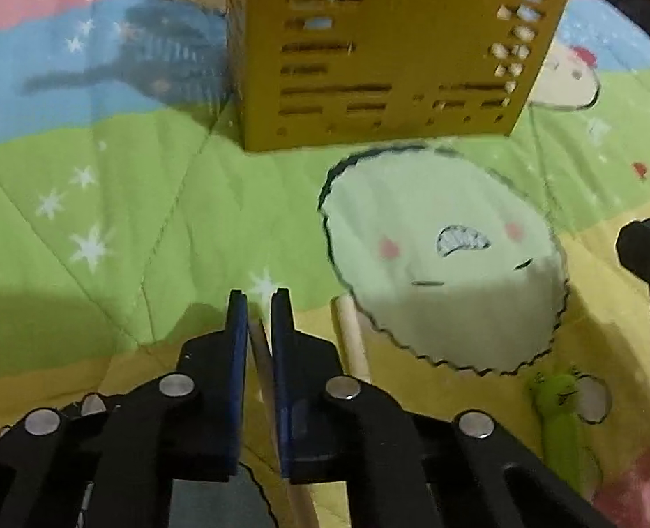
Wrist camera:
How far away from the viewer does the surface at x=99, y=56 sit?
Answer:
Approx. 19.5 cm.
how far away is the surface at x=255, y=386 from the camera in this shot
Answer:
Approx. 13.5 cm.
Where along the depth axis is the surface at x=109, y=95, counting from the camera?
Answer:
Approx. 18.4 cm.
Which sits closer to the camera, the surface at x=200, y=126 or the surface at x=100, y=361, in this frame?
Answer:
The surface at x=100, y=361.
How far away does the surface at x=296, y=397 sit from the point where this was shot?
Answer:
Approx. 8.1 cm.
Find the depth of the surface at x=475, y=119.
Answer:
Approx. 20.5 cm.
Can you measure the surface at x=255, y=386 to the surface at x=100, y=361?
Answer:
Approx. 5.3 cm.
